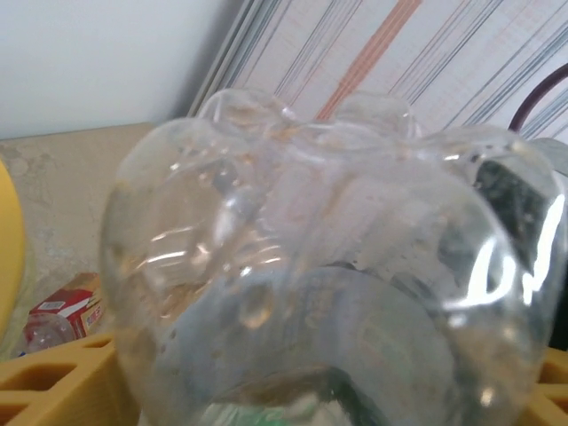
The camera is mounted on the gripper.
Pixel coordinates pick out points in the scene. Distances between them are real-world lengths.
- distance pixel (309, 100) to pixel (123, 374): 706 millimeters
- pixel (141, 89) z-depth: 735 millimeters
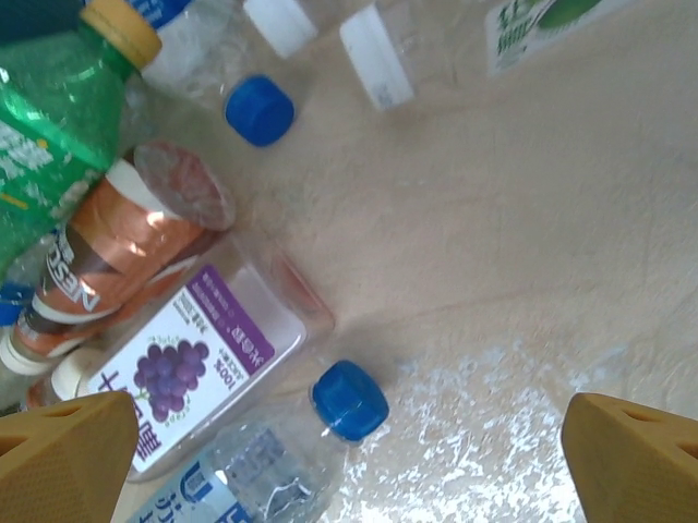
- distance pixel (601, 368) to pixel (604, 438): 118 millimeters
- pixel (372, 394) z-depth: 185 millimeters
